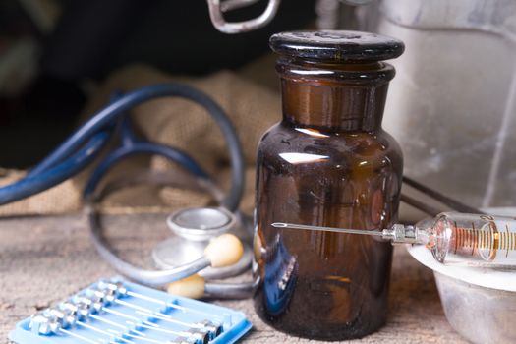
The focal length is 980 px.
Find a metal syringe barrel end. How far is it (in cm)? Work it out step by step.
Position in the image: (402, 234)
Opposite edges: (383, 231), (420, 239)
Apparent size = √((420 - 383)² + (239 - 231)²) = 38 px
Actual size ≈ 1.4 cm
Depth = focal length × actual size / apparent size = 980 × 1.4 / 38 = 36.1 cm
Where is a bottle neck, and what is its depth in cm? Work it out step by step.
Position in the image: (334, 94)
Opposite edges: (282, 92), (385, 96)
Apparent size = √((385 - 282)² + (96 - 92)²) = 103 px
Actual size ≈ 3.9 cm
Depth = focal length × actual size / apparent size = 980 × 3.9 / 103 = 37.1 cm
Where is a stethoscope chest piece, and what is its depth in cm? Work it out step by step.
Position in the image: (198, 240)
Opposite edges: (159, 243), (250, 248)
Apparent size = √((250 - 159)² + (248 - 243)²) = 91 px
Actual size ≈ 4.0 cm
Depth = focal length × actual size / apparent size = 980 × 4.0 / 91 = 43.1 cm
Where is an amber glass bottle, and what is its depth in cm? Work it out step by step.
Position in the image: (327, 185)
Opposite edges: (318, 335), (336, 31)
Apparent size = √((336 - 318)² + (335 - 31)²) = 305 px
Actual size ≈ 11.5 cm
Depth = focal length × actual size / apparent size = 980 × 11.5 / 305 = 37.0 cm
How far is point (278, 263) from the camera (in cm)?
38.0
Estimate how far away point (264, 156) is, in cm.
37.8
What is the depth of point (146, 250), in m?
0.462
